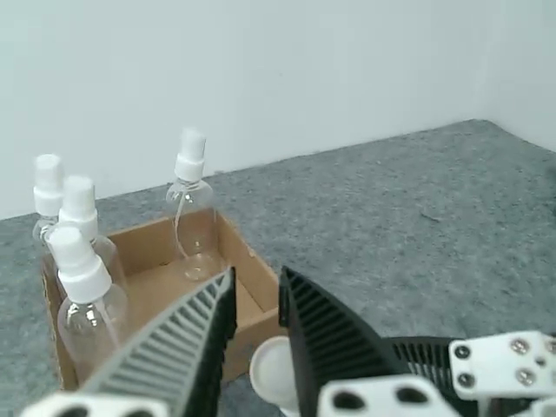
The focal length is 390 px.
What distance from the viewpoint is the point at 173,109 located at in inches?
19.43

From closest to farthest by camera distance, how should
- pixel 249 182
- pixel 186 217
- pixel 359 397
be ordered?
pixel 359 397
pixel 186 217
pixel 249 182

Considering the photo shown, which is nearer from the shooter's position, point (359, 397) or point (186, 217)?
point (359, 397)

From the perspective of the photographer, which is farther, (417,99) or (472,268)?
(417,99)

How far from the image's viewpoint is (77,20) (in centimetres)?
40.3

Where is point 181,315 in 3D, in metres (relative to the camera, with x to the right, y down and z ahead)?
(-0.025, 0.026, 0.102)

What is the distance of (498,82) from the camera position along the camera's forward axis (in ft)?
2.18

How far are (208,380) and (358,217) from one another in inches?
16.86

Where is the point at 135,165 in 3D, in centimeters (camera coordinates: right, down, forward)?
(-18.7, -6.3, 51.8)

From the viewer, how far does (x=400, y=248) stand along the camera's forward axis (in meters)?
0.46

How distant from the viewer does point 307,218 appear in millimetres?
501

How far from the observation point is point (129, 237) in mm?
374

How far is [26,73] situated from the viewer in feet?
1.36

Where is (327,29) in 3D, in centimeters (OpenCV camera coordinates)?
(6.2, -23.3, 50.0)

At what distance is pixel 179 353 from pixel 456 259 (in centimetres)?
42.0

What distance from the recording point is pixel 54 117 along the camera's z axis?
0.45 metres

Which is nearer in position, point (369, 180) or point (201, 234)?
point (201, 234)

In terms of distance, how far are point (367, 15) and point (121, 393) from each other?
0.54 m

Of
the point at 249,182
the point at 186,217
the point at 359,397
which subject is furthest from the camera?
the point at 249,182

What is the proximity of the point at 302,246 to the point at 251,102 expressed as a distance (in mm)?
208

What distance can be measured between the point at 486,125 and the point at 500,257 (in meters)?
0.34

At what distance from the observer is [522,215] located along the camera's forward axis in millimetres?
505

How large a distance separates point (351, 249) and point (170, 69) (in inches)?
11.78
